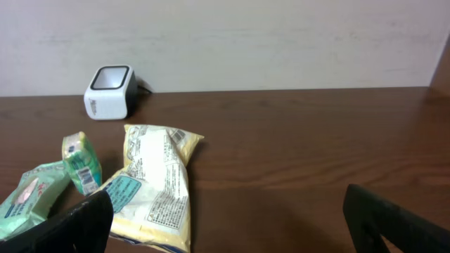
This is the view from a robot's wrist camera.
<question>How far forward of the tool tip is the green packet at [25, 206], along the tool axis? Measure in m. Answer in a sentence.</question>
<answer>To be level with the green packet at [25, 206], the gripper must still advance 0.127 metres.</answer>
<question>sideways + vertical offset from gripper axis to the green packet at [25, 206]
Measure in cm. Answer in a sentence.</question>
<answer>The sideways and vertical offset from the gripper's axis to the green packet at [25, 206] is 23.1 centimetres left and 12.5 centimetres down.</answer>
